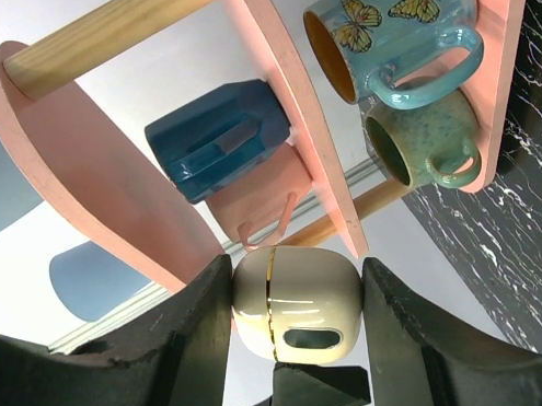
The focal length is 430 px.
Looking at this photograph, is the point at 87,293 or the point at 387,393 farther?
the point at 87,293

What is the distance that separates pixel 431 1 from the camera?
0.990 ft

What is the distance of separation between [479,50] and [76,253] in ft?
1.426

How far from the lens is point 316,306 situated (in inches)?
5.22

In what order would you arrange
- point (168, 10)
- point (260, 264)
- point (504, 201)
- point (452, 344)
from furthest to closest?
point (504, 201) → point (168, 10) → point (260, 264) → point (452, 344)

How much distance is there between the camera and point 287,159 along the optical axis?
0.464 m

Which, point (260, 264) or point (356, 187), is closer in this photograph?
point (260, 264)

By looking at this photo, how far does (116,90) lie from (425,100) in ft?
1.579

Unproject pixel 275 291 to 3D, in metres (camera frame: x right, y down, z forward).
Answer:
(0.002, 0.028, 0.134)

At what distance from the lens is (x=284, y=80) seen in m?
0.277

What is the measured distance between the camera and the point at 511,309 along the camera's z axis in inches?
26.77

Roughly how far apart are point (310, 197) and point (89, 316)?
0.685m

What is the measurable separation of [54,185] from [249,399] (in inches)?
31.53

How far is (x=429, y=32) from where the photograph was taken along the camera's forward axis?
0.310 metres

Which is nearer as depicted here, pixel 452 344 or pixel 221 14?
pixel 452 344

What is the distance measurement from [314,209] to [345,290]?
3.113 feet

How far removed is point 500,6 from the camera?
29.3 centimetres

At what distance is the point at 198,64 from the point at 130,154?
0.264m

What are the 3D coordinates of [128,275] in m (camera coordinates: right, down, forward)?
(-0.151, 0.077, 0.470)

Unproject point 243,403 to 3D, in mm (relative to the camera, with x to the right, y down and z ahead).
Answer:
(-59, 437, 937)

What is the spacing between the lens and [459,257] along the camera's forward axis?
0.806m

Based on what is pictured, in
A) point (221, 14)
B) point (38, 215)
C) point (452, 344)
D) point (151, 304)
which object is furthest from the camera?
point (151, 304)

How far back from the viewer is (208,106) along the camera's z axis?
14.27 inches
